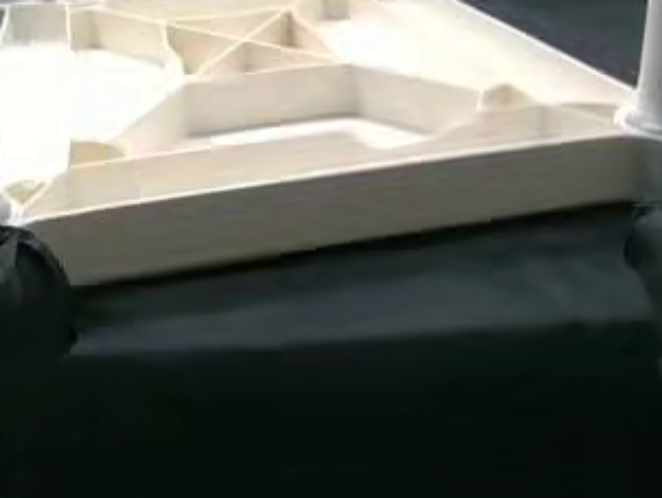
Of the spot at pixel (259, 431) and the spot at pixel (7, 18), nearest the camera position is the spot at pixel (259, 431).
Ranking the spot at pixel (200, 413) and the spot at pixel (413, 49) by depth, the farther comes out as the spot at pixel (413, 49).
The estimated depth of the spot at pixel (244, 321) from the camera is 328 mm.
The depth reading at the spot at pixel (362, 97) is 526 mm.
